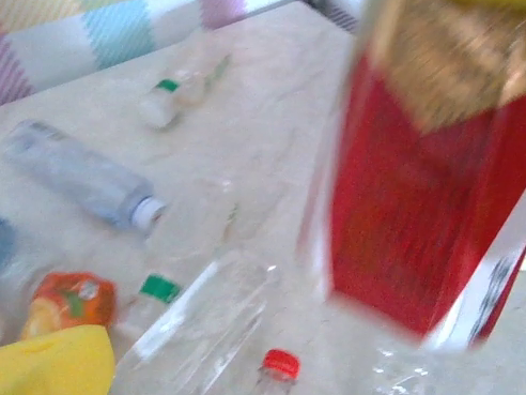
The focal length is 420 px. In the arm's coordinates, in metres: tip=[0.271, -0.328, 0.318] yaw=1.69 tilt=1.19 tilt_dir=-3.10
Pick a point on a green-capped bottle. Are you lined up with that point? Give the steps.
Green-capped bottle: pixel (157, 290)
Where the gripper would land if lowered straight down: below the picture
Error right in the picture ≈ -0.096 m
Error up in the picture ≈ 0.133 m
Picture right, in the arm's axes = (cos(yaw), sin(yaw)) = (cos(1.69), sin(1.69)) = (-0.119, 0.993)
Picture up, in the arm's axes = (-sin(yaw), cos(yaw)) = (-0.993, -0.119)
Move = error right × picture right + error up × picture up = -0.096 × (-0.119, 0.993) + 0.133 × (-0.993, -0.119) = (-0.121, -0.111) m
Goal = tip + move = (0.271, -0.328) + (-0.121, -0.111) = (0.150, -0.439) m
Length of the move = √((-0.121)² + (-0.111)²) = 0.164 m
Lined up (within 0.02 m)? 0.164 ≥ 0.02, so no
